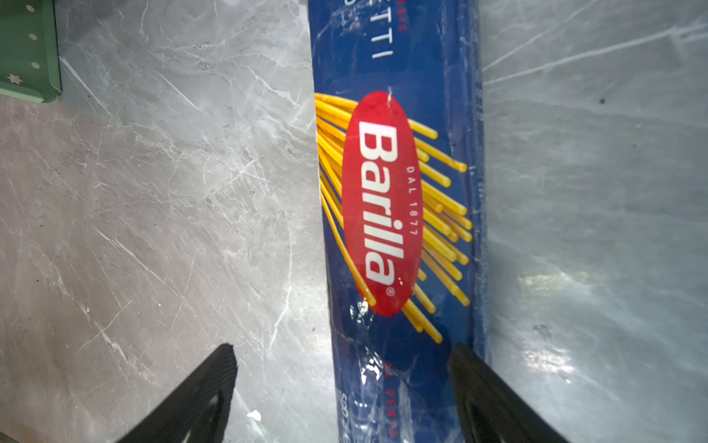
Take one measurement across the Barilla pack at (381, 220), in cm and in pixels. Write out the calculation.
True size ~ 6.6 cm
Opposite edges: (324, 224), (483, 214)
Size in the image = sqrt((483 - 324)**2 + (224 - 214)**2) = 159 px
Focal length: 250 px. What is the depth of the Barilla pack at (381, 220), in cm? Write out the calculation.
Depth = focal length * true size / size in the image = 250 * 6.6 / 159 = 10.4 cm
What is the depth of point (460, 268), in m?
0.10
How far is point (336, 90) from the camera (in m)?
0.11
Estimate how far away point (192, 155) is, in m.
0.20
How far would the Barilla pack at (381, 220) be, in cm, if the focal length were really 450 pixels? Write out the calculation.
Depth = focal length * true size / size in the image = 450 * 6.6 / 159 = 18.7 cm
